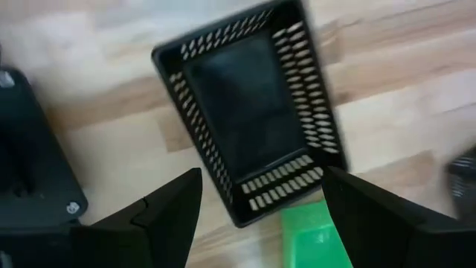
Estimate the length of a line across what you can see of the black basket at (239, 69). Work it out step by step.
Real size: about 15.8 cm
Edge pixels: (221, 21), (306, 194)
Size in pixels = sqrt((306 - 221)^2 + (194 - 21)^2) = 193 px
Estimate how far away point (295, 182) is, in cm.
23.3
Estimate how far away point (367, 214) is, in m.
0.074
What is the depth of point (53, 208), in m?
0.193
